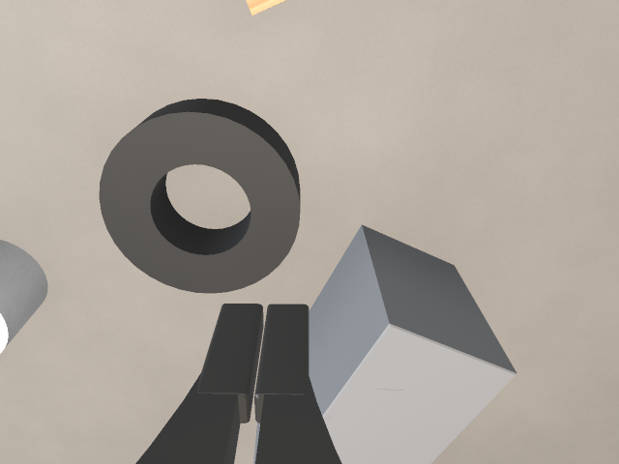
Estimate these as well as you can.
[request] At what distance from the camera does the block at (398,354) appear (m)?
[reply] 0.121 m.
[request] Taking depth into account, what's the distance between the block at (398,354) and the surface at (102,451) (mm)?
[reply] 183 mm.
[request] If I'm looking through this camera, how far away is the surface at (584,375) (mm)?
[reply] 206 mm.
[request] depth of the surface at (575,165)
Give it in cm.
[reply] 15.8 cm.
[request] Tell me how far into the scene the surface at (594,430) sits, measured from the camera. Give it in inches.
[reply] 8.8 in.
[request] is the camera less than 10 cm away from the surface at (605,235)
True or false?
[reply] False.
